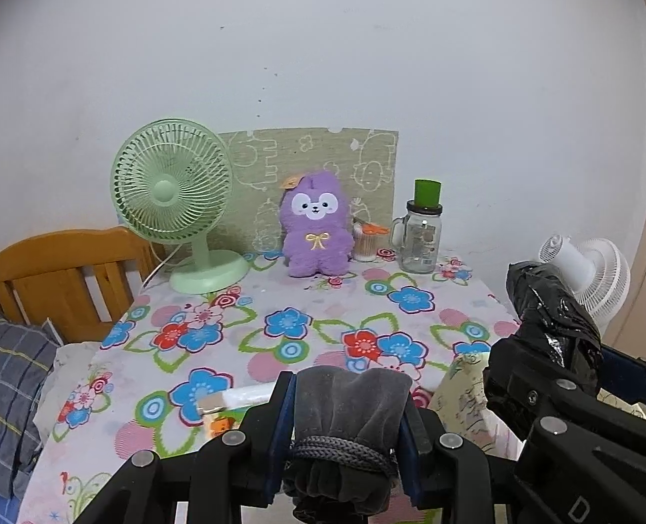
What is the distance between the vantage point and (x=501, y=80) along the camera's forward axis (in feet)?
1.867

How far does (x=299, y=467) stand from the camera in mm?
79

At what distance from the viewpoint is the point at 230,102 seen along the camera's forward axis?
0.585 m

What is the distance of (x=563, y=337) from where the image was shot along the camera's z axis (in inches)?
3.50

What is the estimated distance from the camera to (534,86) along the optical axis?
0.567 metres

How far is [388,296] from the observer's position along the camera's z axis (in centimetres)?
53.2

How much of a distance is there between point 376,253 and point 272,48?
517mm

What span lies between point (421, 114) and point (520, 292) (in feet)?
2.031

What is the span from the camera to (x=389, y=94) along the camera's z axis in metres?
0.597

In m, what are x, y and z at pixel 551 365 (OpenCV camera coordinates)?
(0.080, 0.033, 0.081)

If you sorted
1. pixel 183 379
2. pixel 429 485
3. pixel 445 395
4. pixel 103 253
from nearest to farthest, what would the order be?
pixel 429 485
pixel 445 395
pixel 183 379
pixel 103 253

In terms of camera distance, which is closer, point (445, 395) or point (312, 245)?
point (445, 395)

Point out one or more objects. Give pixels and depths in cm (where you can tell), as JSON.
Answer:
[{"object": "green desk fan", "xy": [176, 207], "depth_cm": 44.5}, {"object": "purple plush toy", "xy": [317, 225], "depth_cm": 58.9}, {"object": "green lid", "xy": [428, 194], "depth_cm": 55.9}, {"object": "wooden headboard", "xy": [61, 272]}, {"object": "flowered tablecloth", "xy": [285, 322], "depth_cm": 46.9}, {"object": "grey velvet drawstring pouch", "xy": [344, 437], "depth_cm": 8.3}]

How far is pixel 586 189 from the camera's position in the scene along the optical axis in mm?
680

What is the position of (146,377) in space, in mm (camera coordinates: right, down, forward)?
(-245, 149, 349)

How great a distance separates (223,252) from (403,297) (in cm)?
40.7

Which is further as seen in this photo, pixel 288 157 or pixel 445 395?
pixel 288 157

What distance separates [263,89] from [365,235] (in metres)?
0.392
